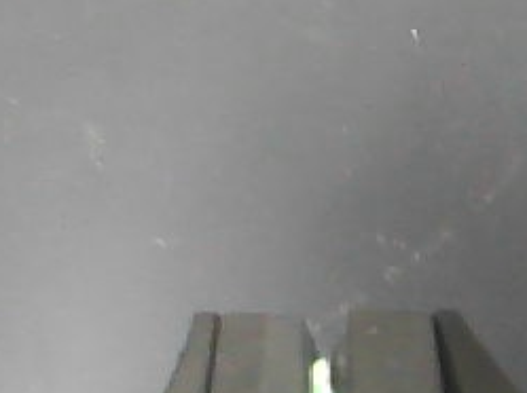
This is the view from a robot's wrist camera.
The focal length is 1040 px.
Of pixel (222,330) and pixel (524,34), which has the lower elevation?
Pixel (524,34).

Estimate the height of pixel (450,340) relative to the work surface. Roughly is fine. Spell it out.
Eighty-six millimetres.

